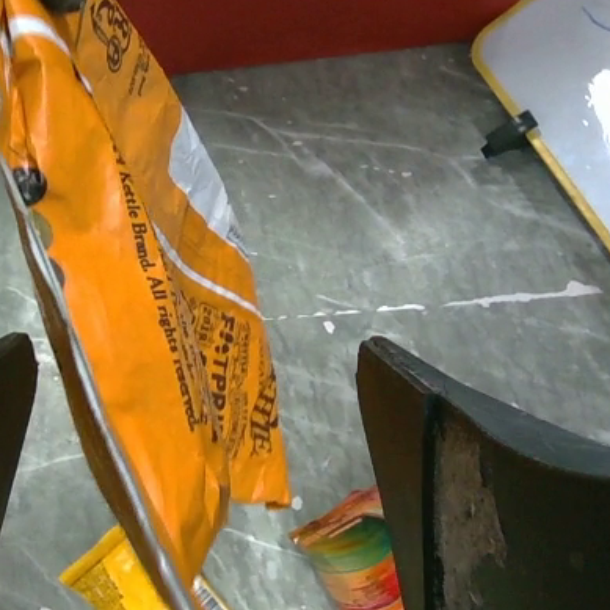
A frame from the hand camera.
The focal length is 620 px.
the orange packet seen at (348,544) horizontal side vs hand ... right
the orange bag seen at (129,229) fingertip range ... 0.056 m
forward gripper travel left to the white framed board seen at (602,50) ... 0.281 m
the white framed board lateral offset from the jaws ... right 0.251 m
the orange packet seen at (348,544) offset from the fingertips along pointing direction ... 0.016 m
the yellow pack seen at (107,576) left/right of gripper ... left
